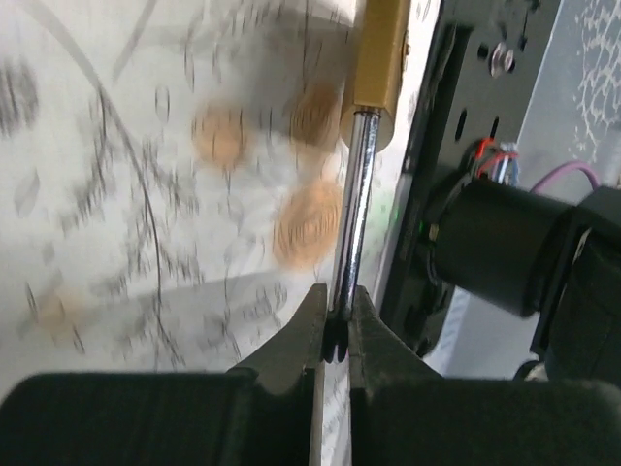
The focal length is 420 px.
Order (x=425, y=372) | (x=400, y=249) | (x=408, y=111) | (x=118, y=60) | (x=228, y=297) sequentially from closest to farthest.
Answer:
(x=425, y=372)
(x=118, y=60)
(x=228, y=297)
(x=408, y=111)
(x=400, y=249)

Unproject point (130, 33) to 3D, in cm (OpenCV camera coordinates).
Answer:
(-4.4, -4.9, 10.6)

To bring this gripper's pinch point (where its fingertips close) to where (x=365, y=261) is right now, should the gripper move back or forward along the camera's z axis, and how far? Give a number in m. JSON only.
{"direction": "forward", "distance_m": 0.058}

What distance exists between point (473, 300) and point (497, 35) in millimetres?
203

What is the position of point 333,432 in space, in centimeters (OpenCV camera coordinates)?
(1.4, 12.0, 24.8)

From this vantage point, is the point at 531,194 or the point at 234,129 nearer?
the point at 234,129

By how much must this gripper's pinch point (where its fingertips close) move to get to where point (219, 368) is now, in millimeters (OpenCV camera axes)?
(-45, 33, 18)

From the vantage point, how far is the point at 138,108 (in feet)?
0.373

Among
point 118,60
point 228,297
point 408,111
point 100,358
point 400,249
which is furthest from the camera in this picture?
point 400,249

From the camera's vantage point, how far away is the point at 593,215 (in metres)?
0.158

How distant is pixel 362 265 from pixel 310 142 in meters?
0.074

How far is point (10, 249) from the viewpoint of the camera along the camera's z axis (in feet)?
0.347

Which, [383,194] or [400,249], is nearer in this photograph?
[383,194]

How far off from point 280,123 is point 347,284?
0.061 metres

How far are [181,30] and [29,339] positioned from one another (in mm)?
92

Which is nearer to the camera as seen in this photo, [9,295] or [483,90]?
[9,295]

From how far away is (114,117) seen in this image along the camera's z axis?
111mm

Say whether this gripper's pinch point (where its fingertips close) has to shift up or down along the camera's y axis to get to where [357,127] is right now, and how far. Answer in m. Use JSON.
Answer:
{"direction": "up", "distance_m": 0.049}

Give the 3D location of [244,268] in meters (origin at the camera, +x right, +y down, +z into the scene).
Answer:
(-0.024, 0.013, 0.157)

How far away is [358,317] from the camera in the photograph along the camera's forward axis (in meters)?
0.107

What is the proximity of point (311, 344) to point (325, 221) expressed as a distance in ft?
0.305

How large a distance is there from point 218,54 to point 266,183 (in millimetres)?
45

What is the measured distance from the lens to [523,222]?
0.184m

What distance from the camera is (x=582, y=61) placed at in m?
0.310

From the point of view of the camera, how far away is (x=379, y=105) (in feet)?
0.348

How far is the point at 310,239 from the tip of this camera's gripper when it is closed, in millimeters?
34

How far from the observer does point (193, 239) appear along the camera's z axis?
0.455ft
